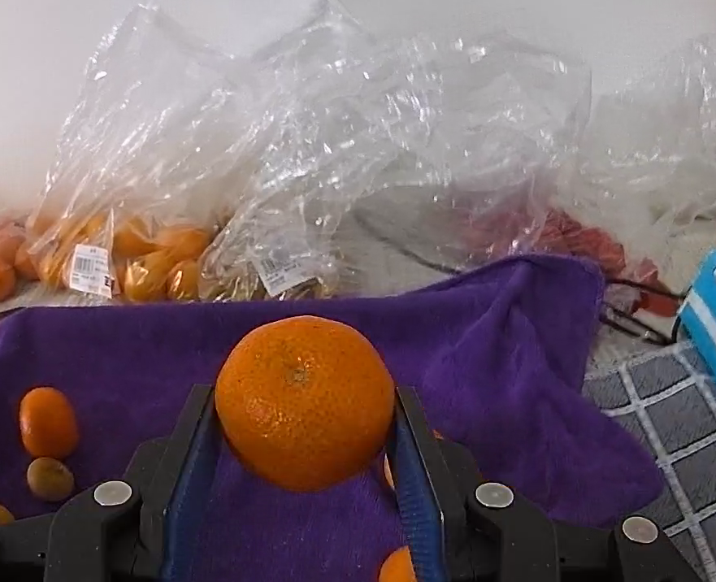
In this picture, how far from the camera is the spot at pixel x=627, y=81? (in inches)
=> Roughly 14.6 inches
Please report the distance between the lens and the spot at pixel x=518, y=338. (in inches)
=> Roughly 10.1 inches
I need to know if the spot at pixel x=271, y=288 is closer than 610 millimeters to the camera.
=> Yes
